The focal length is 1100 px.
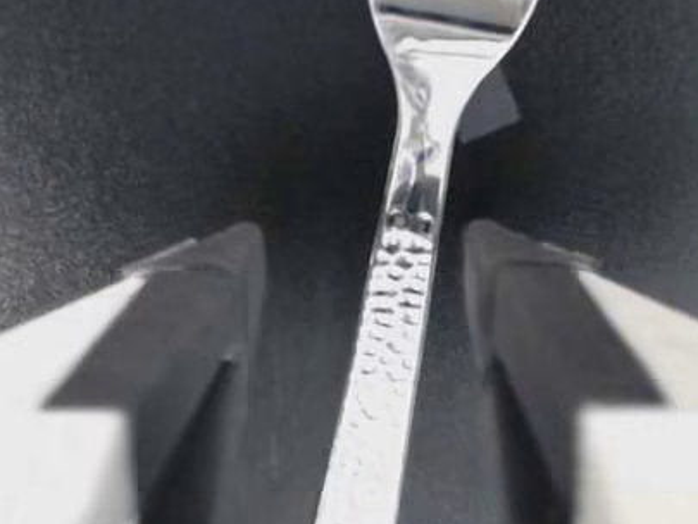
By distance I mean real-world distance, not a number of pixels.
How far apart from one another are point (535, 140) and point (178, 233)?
57 mm

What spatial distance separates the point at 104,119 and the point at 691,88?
0.088 meters

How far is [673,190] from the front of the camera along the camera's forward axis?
16.5 cm

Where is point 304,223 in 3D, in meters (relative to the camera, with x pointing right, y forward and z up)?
(-0.007, 0.170, 0.006)

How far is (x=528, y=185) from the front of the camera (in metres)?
0.166

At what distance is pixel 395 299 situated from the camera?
0.166 m

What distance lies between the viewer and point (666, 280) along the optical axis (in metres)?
0.169

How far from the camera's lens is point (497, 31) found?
156 millimetres

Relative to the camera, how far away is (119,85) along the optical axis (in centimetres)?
16.6

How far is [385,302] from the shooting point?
0.167m

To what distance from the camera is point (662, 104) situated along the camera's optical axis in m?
0.161

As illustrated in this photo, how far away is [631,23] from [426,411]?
0.068m

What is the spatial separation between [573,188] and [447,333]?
0.030m

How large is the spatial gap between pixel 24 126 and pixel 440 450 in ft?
0.276

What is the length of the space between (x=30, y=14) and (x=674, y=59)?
0.095 meters

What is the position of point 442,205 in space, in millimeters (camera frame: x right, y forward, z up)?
(14, 165, 8)

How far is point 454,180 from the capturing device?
166mm

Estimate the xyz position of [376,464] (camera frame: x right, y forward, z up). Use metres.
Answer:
(0.004, 0.166, -0.031)
